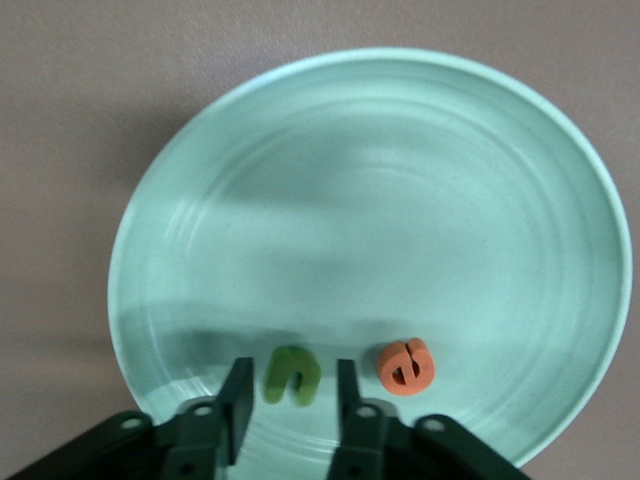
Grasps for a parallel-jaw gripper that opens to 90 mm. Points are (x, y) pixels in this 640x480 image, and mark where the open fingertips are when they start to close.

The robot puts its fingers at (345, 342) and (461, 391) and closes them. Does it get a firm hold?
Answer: Yes

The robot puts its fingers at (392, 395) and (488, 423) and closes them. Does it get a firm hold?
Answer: No

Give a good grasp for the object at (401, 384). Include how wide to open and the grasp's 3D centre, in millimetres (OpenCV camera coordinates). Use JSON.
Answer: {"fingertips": [[353, 350], [451, 387]], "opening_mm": 52, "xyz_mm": [38, 59, 179]}

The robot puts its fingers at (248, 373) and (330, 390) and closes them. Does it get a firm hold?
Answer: Yes

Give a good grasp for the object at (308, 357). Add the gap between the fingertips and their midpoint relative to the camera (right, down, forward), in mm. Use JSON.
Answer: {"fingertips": [[242, 363], [341, 380]], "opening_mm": 46, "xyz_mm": [-13, 59, 174]}

